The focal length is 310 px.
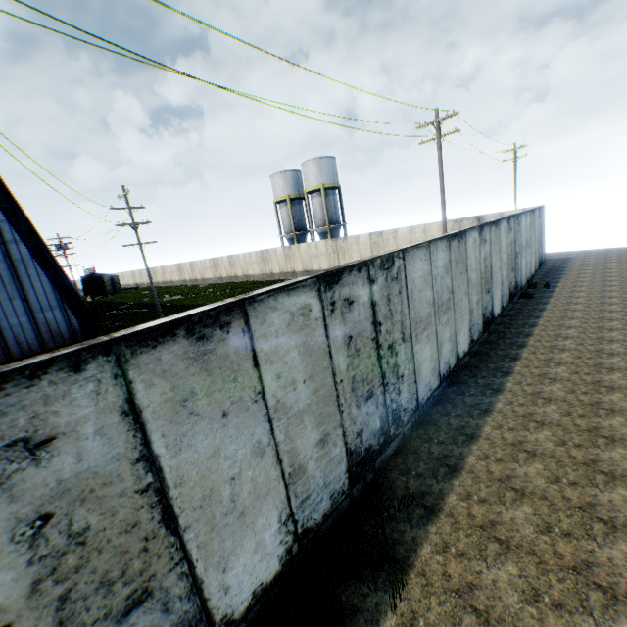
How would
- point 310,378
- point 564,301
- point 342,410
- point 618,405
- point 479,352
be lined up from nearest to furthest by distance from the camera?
point 310,378 → point 342,410 → point 618,405 → point 479,352 → point 564,301

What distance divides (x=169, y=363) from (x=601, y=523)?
578 cm

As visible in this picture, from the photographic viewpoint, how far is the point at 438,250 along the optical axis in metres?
7.10

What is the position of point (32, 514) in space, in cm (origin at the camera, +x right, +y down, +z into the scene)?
(-191, 137, 213)

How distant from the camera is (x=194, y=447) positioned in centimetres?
297

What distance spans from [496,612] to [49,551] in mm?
4376

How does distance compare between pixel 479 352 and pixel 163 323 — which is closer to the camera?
pixel 163 323

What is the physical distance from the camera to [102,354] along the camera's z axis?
239 cm

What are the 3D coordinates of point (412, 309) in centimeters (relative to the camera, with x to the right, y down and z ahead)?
(199, -9, 627)

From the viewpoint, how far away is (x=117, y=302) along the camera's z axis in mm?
42281

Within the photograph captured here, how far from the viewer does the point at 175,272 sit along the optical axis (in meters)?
53.1

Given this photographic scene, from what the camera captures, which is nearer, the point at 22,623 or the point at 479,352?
the point at 22,623

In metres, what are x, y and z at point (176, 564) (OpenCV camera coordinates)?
(-1.26, 2.31, 2.88)

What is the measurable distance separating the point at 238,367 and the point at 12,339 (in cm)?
1774

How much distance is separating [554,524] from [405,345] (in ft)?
10.7

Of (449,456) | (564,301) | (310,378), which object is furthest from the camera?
(564,301)

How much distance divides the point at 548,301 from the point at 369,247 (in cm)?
1554

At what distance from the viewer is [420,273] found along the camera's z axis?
647 centimetres

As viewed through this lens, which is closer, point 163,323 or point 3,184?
point 163,323

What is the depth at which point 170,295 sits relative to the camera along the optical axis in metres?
40.3

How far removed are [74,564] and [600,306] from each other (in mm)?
15796

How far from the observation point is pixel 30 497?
83.4 inches

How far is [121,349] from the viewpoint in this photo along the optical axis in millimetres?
2488
